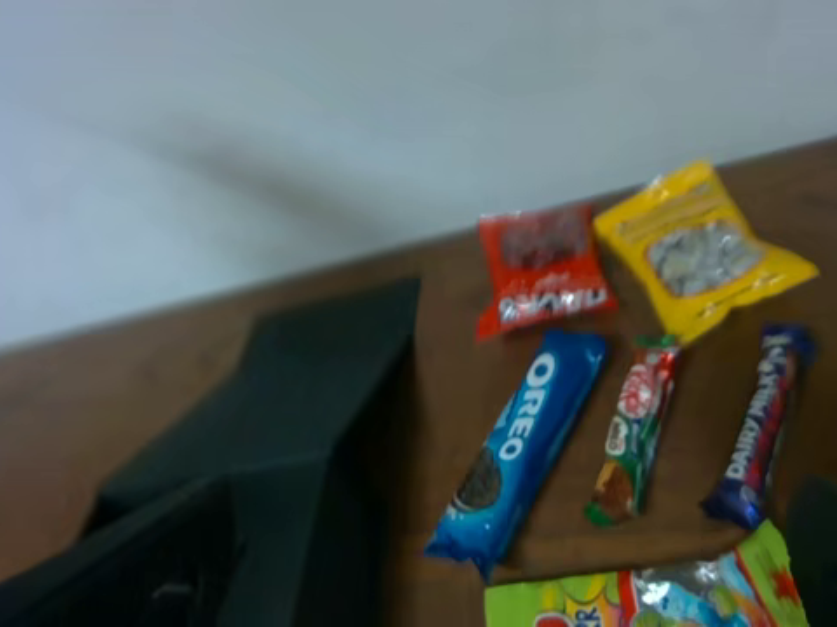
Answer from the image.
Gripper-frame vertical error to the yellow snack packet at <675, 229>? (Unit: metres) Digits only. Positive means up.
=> -0.059
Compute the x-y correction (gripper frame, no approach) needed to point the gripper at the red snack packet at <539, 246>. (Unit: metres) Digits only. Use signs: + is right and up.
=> (0.030, -0.082)
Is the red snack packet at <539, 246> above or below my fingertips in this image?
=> Above
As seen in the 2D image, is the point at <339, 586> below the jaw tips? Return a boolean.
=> True
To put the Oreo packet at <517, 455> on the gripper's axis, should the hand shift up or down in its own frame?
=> down
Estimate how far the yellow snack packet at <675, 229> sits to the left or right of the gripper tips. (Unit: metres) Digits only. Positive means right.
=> 0.139
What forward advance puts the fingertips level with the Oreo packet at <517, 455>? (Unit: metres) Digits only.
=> 0.218
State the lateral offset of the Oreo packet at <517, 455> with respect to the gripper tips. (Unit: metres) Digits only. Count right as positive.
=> 0.008
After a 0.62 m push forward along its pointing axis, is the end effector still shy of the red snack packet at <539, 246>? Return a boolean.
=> False
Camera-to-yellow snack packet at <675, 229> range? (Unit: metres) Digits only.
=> 0.461
